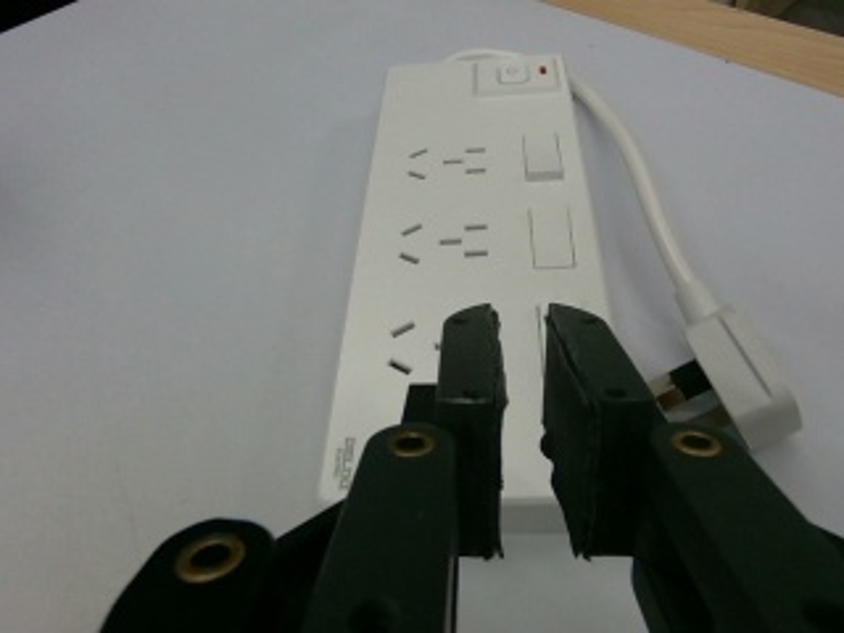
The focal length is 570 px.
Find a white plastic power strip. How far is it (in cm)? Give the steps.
Position in the image: (478, 236)
Edge pixels: (357, 265), (605, 306)
Apparent span = √((605 - 357)² + (306 - 265)²) = 251 px
True span ≈ 8.5 cm
Depth = focal length · true span / apparent span = 570 · 8.5 / 251 = 19.3 cm
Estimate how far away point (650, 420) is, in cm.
7.5
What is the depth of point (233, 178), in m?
0.275
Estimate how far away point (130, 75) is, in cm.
34.0
